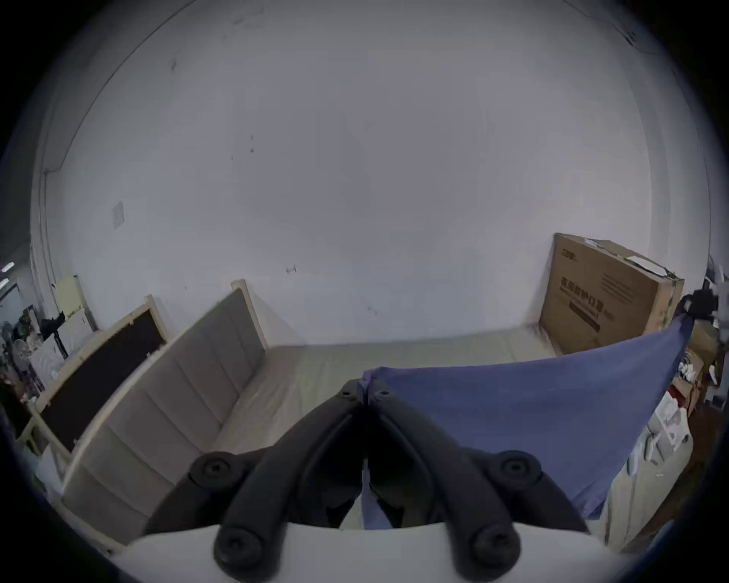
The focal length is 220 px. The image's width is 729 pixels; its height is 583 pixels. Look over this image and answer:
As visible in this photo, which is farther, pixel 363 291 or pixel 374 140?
pixel 363 291

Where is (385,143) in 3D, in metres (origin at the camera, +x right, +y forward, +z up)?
(0.075, 0.672, 0.549)

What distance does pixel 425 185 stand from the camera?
2.402ft

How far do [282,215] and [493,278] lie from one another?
0.950 m

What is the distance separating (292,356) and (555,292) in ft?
4.358

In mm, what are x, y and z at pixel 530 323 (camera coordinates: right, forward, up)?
(898, 943, -169)

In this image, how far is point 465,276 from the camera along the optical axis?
86.9 cm

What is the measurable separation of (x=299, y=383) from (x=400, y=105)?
115.7 centimetres

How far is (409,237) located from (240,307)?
0.785m

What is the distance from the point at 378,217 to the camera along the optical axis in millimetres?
793

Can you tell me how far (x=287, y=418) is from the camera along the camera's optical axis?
641 millimetres

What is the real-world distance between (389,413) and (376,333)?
3.072 ft

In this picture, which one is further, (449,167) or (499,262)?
(499,262)

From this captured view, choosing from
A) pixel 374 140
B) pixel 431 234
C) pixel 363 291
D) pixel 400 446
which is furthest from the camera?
pixel 363 291

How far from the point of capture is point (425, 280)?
88.7 centimetres

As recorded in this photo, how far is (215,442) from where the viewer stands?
20.22 inches

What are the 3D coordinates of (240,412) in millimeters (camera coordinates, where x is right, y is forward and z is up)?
(-475, 657, -458)

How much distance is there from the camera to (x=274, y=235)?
832mm

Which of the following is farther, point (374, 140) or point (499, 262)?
point (499, 262)

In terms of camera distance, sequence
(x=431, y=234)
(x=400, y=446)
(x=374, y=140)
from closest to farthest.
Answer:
(x=400, y=446), (x=374, y=140), (x=431, y=234)

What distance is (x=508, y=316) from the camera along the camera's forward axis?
3.065 feet

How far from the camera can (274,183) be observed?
2.435 ft

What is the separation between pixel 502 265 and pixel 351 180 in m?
0.734
